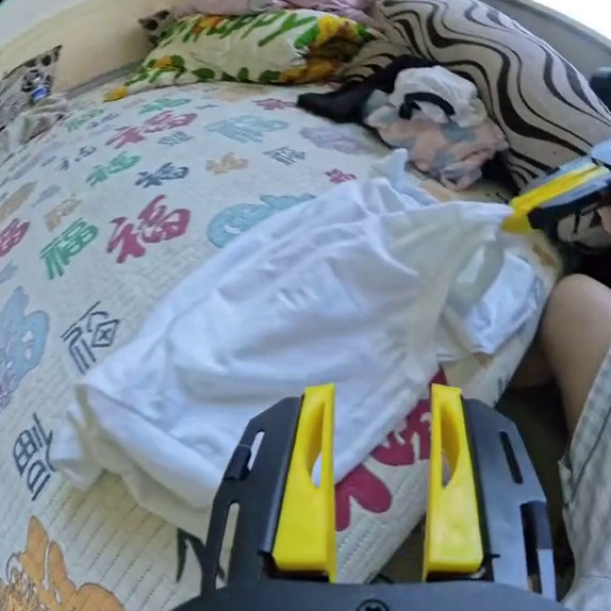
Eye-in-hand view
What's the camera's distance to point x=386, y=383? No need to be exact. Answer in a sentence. The estimated depth of point x=386, y=383 from the camera is 11 in.
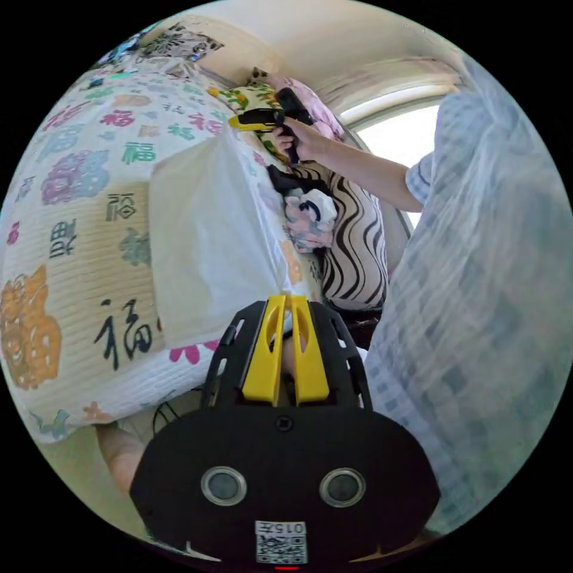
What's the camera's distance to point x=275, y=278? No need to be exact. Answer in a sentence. The estimated depth of point x=275, y=278 from the camera is 23 in.
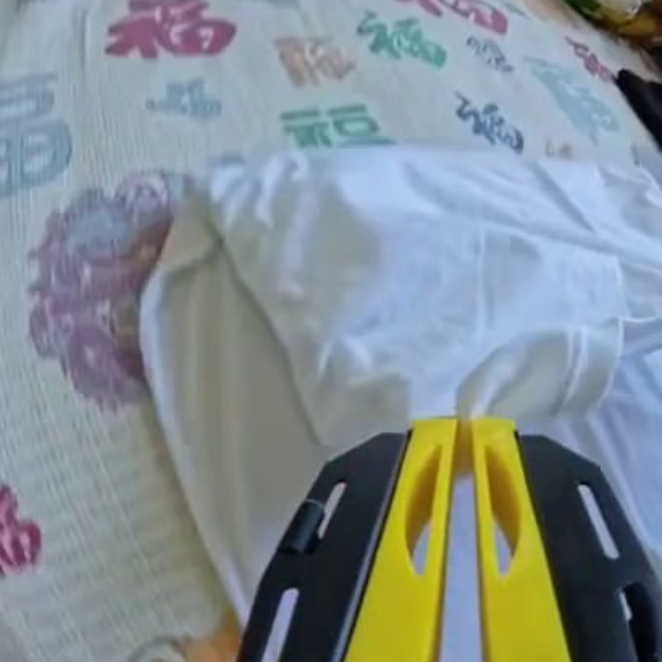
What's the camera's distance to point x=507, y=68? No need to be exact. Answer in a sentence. The estimated depth of point x=507, y=68 from the camera is 23 in.
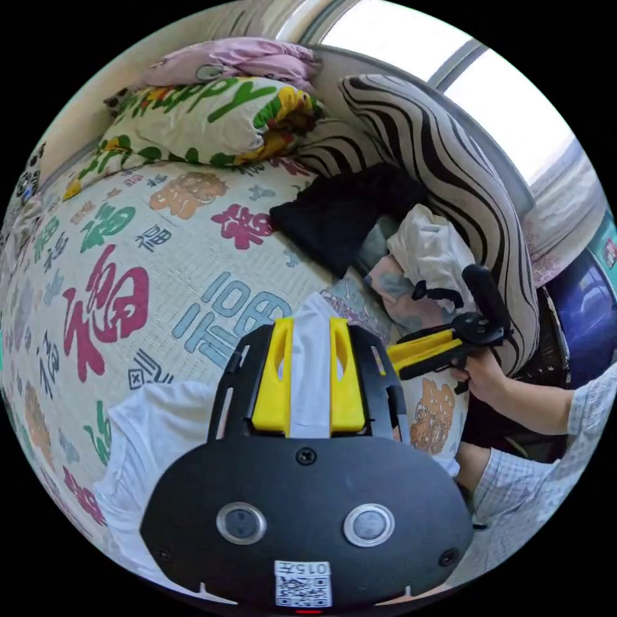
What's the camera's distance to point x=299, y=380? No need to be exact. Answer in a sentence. The estimated depth of point x=299, y=380 from the camera is 9 in.
